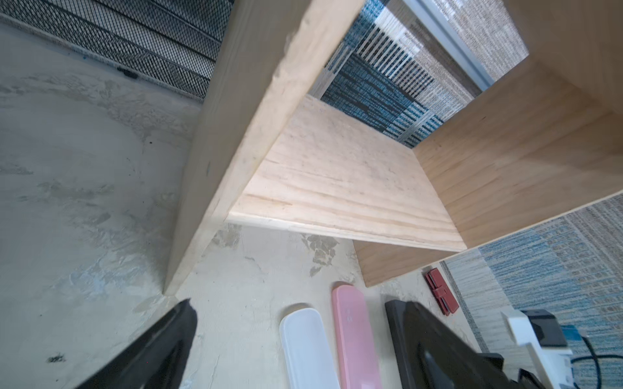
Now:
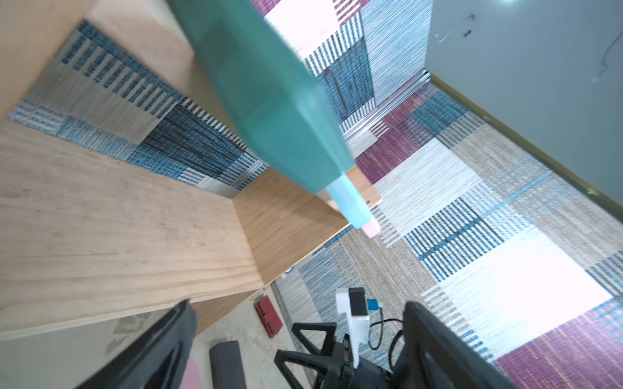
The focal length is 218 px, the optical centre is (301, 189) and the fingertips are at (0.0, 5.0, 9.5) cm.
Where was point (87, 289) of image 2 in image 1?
[331, 205]
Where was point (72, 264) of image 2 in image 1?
[318, 181]
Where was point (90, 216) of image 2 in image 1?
[319, 146]
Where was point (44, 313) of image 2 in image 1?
[312, 216]
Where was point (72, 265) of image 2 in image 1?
[318, 183]
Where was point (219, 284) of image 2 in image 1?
[425, 233]
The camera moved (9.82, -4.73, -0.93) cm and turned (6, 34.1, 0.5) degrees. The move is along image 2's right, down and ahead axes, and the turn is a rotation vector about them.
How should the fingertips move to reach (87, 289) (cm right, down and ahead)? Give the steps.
Same point in image 1: (331, 205)
Lens distortion: small
Corrected for the turn = (331, 205) rotated by (-6, -34.1, -0.5) degrees = (193, 232)
Disparity in x = 193 − 87 = 106 px
Pixels from centre = 193 − 301 = -108 px
Depth = (focal length × move right − pixels from centre × move ahead) ÷ disparity = (218 × 9.82 − (-108) × (-0.93)) ÷ 106 = (2140.76 − 100.44) ÷ 106 = 2040.32 ÷ 106 = 19.2 cm
Right of the camera ≈ -18.9 cm
Down from the camera ≈ 8.3 cm
From the fingertips = (right, down, depth) − fingertips = (-18.9, 8.3, 19.2) − (0.0, 5.0, 9.5) = (-18.9, 3.3, 9.7) cm
Would closing now pinch that exact spot? no
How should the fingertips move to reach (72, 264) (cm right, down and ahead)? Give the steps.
Same point in image 1: (318, 181)
Lens distortion: small
Corrected for the turn = (318, 181) rotated by (-6, -34.1, -0.5) degrees = (177, 206)
Disparity in x = 177 − 72 = 105 px
Pixels from centre = 177 − 301 = -124 px
Depth = (focal length × move right − pixels from centre × move ahead) ÷ disparity = (218 × 9.82 − (-124) × (-0.93)) ÷ 105 = (2140.76 − 115.32) ÷ 105 = 2025.44 ÷ 105 = 19.3 cm
Right of the camera ≈ -20.3 cm
Down from the camera ≈ 6.2 cm
From the fingertips = (right, down, depth) − fingertips = (-20.3, 6.2, 19.3) − (0.0, 5.0, 9.5) = (-20.3, 1.2, 9.8) cm
Would closing now pinch that exact spot? no
